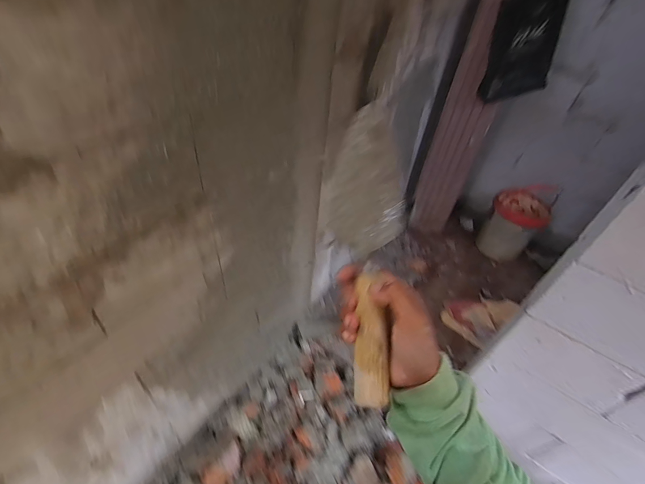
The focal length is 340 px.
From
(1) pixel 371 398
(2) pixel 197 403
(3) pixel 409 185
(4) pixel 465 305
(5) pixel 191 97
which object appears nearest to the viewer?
(1) pixel 371 398

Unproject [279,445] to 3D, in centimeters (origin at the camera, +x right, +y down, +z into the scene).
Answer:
(-16.8, 80.1, 133.2)

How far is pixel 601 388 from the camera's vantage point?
83.9 cm

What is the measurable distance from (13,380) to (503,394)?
1.246 meters

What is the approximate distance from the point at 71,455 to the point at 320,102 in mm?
1116

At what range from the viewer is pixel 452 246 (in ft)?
7.320

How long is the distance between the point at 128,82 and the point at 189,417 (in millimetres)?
1149

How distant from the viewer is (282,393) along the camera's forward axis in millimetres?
1501

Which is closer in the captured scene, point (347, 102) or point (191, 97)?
point (191, 97)

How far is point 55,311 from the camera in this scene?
2.017 ft

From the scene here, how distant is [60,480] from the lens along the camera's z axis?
0.838m

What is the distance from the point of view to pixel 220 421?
1.438 metres

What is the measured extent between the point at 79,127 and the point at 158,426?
0.988 m

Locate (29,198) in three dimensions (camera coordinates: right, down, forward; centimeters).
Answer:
(-42.8, -6.4, 49.5)

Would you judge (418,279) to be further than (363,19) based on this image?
Yes

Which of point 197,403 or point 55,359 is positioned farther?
point 197,403

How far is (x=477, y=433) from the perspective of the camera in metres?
0.325

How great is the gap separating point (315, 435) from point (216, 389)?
44.6cm

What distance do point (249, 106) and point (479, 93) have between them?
1.312 meters

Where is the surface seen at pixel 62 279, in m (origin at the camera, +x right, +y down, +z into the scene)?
(-0.454, 0.065, 0.592)

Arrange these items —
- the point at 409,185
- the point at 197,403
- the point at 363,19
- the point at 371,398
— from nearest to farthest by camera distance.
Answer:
1. the point at 371,398
2. the point at 363,19
3. the point at 197,403
4. the point at 409,185

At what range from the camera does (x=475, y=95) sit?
63.20 inches

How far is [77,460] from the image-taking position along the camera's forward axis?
85.4cm
